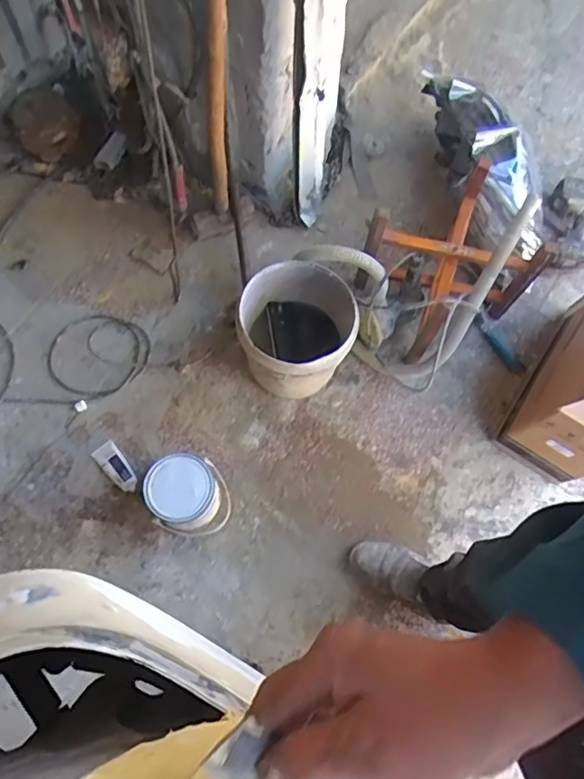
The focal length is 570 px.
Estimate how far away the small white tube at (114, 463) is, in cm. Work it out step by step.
Endpoints: (100, 446), (134, 491)
Physical span ≈ 13.5 cm
Span in the image = √((134 - 100)² + (491 - 446)²) = 56 px
Depth = focal length × physical span / span in the image = 570 × 13.5 / 56 = 137.4 cm
